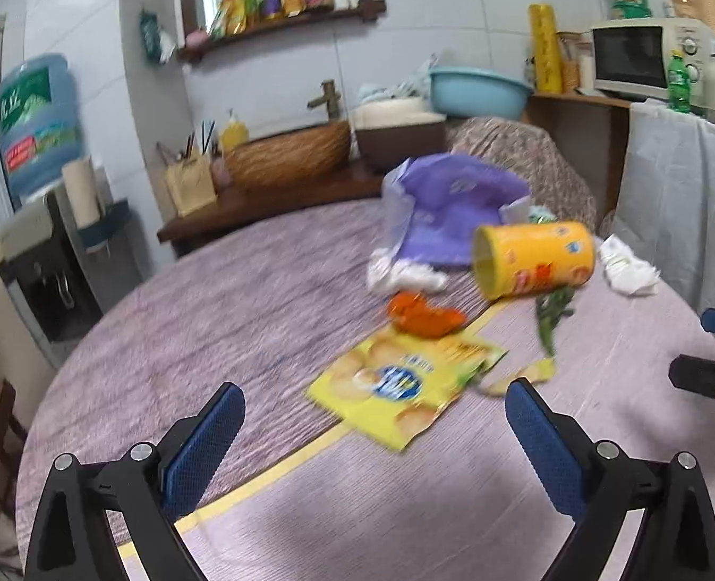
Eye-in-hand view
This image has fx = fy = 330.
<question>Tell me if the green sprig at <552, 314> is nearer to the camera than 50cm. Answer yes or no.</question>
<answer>yes</answer>
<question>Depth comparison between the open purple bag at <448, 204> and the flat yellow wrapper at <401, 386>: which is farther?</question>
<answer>the open purple bag</answer>
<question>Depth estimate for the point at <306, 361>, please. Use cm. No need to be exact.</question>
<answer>27cm</answer>
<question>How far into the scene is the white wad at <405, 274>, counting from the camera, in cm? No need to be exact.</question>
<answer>30cm</answer>
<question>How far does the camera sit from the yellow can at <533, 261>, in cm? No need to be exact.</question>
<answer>25cm</answer>
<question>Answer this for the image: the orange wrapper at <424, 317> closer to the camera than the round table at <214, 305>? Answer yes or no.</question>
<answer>yes</answer>
